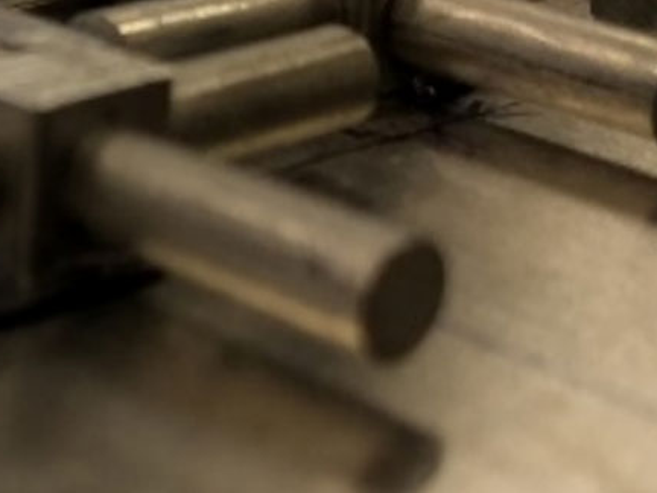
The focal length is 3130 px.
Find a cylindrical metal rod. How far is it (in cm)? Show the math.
Location: (263, 242)
Endpoints: (76, 165), (435, 315)
Span in pixels = sqrt((435 - 76)**2 + (315 - 165)**2) = 389 px
True span ~ 2.0 cm
Distance from the camera = focal length * true span / span in pixels = 3130 * 2.0 / 389 = 16.1 cm
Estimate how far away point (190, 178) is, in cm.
16.3
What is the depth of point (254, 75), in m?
0.181
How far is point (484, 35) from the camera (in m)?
0.195
